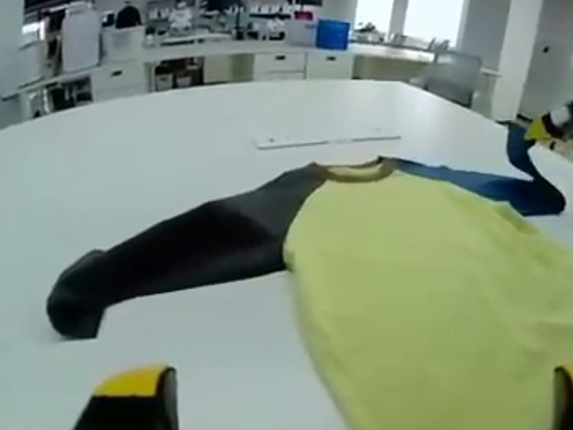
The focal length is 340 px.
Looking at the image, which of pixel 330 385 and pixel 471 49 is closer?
pixel 330 385

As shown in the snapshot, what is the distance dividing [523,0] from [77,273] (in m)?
4.729

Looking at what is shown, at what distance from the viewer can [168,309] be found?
0.278 m

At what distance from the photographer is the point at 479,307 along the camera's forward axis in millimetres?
267

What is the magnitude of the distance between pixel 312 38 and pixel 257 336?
2864 mm

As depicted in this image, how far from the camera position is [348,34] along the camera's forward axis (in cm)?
243.9

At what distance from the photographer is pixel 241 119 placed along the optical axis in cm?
73.9

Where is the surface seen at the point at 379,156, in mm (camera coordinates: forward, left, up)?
(555, -152, 99)

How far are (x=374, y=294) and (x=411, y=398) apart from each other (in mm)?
105

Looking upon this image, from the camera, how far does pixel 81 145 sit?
65.9cm

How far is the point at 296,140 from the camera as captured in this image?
2.030ft

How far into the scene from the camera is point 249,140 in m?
0.623

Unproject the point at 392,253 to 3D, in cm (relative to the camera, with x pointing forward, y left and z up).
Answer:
(33.7, -10.7, -4.0)

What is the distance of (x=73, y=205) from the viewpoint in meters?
0.435

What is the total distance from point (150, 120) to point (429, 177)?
25.20 inches

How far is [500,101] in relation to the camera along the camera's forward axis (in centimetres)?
354.9

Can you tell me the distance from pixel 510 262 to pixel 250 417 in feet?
1.030

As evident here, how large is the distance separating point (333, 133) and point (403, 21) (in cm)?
582.7

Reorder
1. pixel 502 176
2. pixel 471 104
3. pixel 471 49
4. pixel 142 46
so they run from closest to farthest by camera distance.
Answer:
pixel 502 176 → pixel 142 46 → pixel 471 104 → pixel 471 49

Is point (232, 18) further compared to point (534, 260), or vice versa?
point (232, 18)

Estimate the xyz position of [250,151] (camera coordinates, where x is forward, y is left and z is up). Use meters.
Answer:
(0.580, 0.063, 0.107)

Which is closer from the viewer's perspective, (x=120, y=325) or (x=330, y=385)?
(x=330, y=385)

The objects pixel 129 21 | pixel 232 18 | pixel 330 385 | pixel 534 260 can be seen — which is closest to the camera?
pixel 330 385
